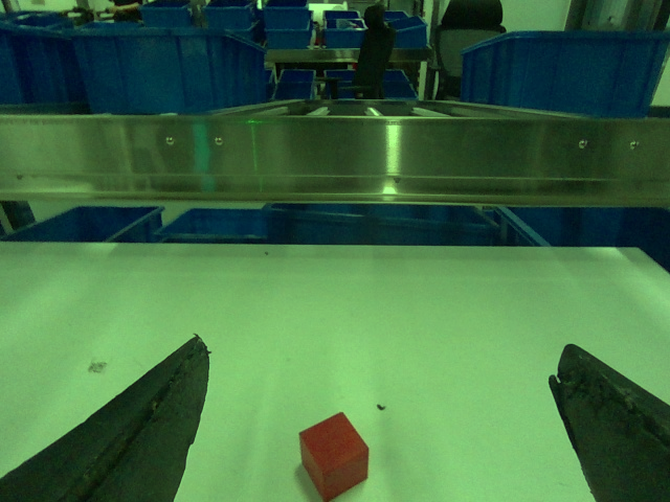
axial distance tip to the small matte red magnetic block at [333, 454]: 94 mm
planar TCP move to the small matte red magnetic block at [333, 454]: 18 mm left, 173 mm down
